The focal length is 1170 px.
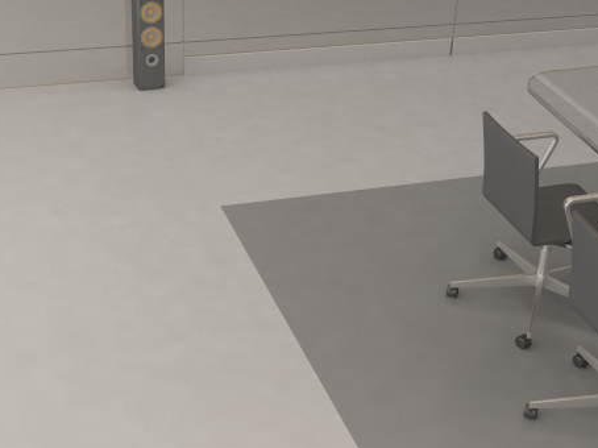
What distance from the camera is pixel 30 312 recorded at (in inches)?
183

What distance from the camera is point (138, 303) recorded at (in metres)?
4.73

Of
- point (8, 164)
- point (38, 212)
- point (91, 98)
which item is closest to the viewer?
point (38, 212)

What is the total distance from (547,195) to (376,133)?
1.63m

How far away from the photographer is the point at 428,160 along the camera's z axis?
6.01m

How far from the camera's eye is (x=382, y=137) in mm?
6217

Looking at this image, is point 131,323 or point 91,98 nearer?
point 131,323

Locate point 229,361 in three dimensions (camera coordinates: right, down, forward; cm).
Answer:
(-26, 52, 442)

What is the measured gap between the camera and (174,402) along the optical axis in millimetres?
4194

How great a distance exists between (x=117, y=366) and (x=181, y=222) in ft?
3.66

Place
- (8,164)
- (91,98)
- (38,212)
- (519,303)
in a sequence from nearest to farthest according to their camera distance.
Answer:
(519,303)
(38,212)
(8,164)
(91,98)

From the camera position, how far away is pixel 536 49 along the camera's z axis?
750 cm

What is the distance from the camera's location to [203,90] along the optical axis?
21.8 ft

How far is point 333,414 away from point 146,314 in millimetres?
941

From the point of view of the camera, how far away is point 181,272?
16.3ft

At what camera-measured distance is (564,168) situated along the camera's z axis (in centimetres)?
599

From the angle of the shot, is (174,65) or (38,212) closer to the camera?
(38,212)

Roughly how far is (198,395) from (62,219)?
142 cm

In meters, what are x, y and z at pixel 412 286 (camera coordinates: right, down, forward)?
(0.48, 0.27, 4.93)

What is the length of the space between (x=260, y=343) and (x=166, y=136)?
1.89 meters

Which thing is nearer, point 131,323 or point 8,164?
point 131,323

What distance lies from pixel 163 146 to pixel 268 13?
126cm

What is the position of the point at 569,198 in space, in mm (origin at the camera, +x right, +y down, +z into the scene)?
(1010, -96, 4316)
